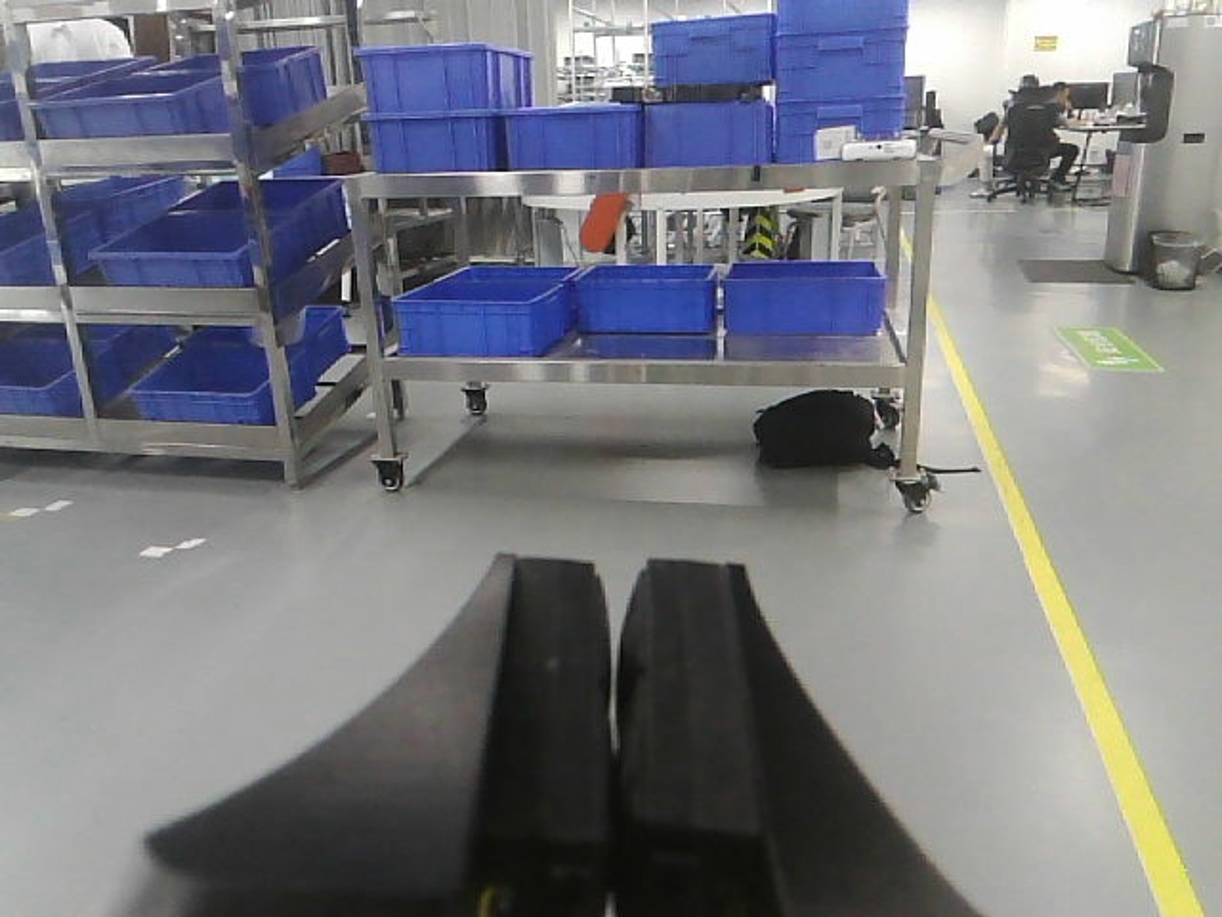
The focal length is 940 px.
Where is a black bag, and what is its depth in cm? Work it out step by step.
Position in the image: (823, 430)
Opposite edges: (753, 430), (881, 428)
Span in the image = sqrt((881 - 753)**2 + (430 - 428)**2) = 128 px
Actual span ~ 35.3 cm
Depth = focal length * actual span / span in the image = 940 * 35.3 / 128 = 259.2 cm
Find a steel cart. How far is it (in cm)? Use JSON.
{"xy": [650, 186], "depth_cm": 223.5}
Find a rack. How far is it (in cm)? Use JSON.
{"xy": [245, 149], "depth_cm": 233.1}
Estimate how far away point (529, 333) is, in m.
2.42
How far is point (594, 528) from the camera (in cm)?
226.8
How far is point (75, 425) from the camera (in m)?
2.66
